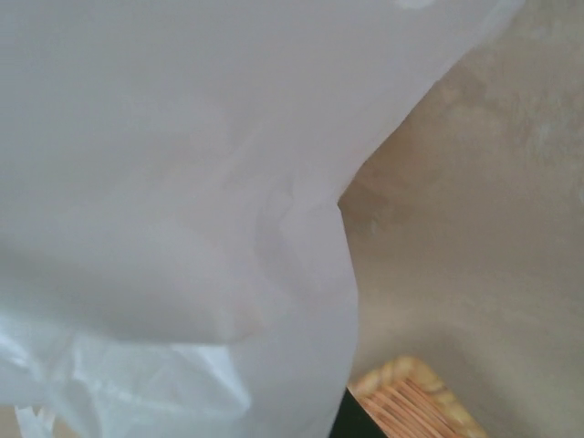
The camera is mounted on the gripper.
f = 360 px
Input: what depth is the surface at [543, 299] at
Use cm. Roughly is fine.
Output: approximately 22 cm
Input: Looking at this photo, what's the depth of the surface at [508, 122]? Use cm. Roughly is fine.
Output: approximately 27 cm
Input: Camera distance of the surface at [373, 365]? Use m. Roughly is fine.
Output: approximately 0.23 m
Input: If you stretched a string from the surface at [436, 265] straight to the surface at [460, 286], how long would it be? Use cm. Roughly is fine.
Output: approximately 2 cm
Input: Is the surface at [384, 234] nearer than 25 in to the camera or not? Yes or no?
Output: yes
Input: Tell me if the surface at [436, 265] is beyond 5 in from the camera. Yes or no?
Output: yes
